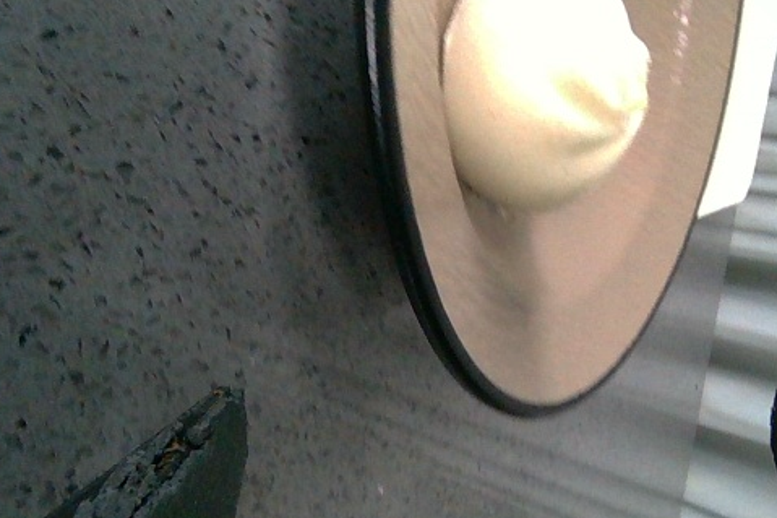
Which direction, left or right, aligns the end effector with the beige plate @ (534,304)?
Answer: right
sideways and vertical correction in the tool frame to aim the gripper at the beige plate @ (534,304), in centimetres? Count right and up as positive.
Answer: (1.7, -2.8)
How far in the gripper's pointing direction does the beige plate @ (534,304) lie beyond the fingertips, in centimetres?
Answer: 7.2
